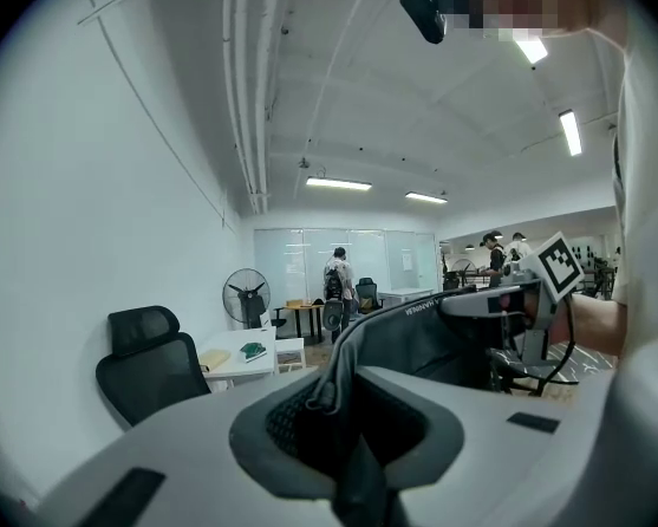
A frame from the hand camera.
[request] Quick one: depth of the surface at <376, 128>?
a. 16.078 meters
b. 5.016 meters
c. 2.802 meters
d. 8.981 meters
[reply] c
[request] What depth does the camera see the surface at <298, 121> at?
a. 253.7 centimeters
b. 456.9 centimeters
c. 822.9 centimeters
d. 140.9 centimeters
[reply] a
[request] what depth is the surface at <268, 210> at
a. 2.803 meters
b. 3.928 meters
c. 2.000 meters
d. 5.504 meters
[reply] b
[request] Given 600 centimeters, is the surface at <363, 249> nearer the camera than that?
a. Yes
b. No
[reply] a
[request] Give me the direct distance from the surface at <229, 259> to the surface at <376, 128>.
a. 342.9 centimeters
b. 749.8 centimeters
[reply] a
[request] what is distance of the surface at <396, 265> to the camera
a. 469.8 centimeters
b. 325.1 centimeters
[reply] a
